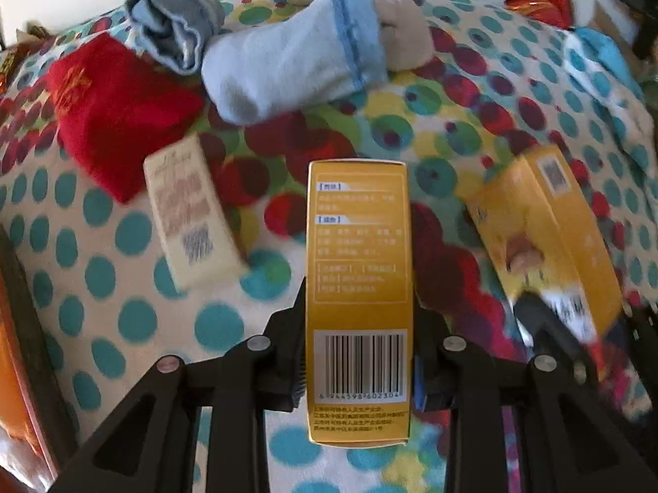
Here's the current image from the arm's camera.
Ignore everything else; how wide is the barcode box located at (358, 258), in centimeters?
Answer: 3.0
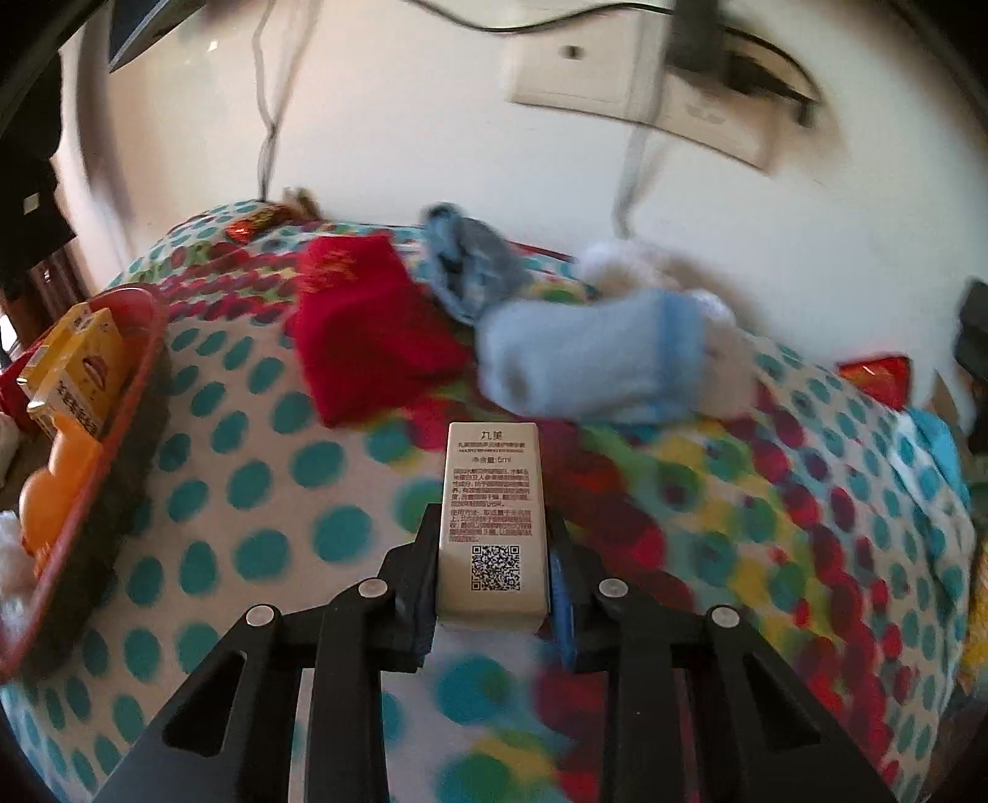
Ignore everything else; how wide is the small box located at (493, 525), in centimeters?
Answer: 2.8
